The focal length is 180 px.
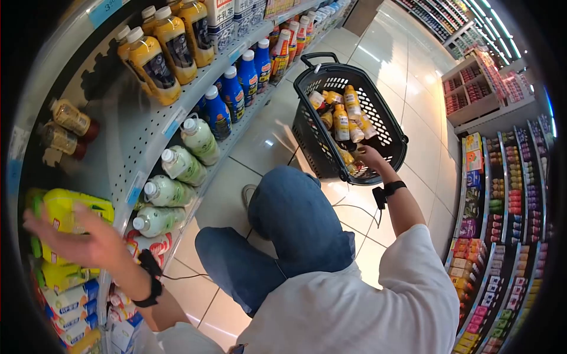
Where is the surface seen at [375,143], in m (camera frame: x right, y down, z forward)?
(0.429, -0.190, 0.757)

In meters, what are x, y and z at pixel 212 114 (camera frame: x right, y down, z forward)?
(-0.221, -0.216, 0.510)

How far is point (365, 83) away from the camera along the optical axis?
641mm

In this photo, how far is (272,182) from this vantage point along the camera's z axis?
376mm

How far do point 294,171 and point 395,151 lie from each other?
533 millimetres

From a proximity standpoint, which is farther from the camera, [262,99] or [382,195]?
[262,99]

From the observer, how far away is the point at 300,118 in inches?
32.97

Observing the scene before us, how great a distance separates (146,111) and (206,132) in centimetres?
18.0

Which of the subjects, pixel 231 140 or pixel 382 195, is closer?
pixel 382 195

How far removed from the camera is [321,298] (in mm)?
252

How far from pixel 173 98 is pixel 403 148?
2.607 ft

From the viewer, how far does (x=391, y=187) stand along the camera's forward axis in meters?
0.43

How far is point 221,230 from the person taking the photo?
63.5cm

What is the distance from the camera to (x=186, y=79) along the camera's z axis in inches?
12.87

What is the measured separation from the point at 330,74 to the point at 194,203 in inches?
29.88

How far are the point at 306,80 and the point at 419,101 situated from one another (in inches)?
57.79

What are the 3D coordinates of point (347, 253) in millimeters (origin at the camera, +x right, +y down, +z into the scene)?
(175, 192, 455)

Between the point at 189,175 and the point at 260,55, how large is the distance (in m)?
0.48

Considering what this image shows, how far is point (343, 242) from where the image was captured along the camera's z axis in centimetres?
43.8

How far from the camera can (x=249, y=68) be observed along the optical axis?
1.698 feet
